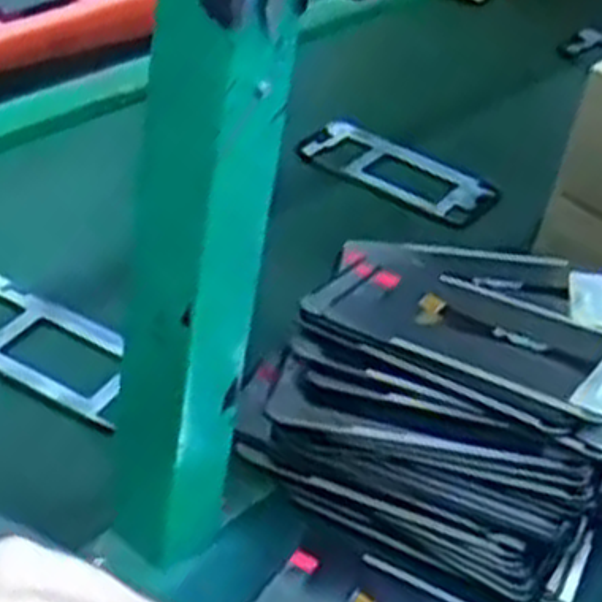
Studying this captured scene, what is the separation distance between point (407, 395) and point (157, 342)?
138mm

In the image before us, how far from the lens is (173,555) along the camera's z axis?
584 mm

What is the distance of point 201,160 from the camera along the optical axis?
0.472m

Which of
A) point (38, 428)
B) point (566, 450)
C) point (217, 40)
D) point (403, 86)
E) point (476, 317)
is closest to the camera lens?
point (217, 40)

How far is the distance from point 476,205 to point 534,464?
1.428 feet

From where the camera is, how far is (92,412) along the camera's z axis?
2.287 ft

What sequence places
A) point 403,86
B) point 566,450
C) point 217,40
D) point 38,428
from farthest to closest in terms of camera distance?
point 403,86, point 38,428, point 566,450, point 217,40

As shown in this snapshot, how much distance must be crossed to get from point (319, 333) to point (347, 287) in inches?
1.50

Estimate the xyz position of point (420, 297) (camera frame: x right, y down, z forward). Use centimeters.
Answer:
(6.2, -0.2, 63.4)

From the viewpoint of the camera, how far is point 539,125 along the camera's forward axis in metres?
1.324

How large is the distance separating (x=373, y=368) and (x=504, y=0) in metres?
0.859

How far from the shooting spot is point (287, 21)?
43.9cm

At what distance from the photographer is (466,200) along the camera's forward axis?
0.981 metres

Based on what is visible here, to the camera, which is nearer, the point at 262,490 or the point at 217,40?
the point at 217,40

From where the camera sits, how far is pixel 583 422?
56.3 cm

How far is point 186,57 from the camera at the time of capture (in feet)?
1.471

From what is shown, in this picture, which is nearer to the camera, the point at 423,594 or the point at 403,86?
the point at 423,594

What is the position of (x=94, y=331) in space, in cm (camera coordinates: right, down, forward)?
(-13.1, 2.0, 75.5)

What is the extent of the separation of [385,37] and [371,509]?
2.398 ft

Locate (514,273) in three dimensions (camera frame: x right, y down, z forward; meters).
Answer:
(0.124, -0.016, 0.715)

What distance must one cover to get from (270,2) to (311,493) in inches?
11.66

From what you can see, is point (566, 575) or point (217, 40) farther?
point (566, 575)

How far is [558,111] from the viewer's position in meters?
1.320
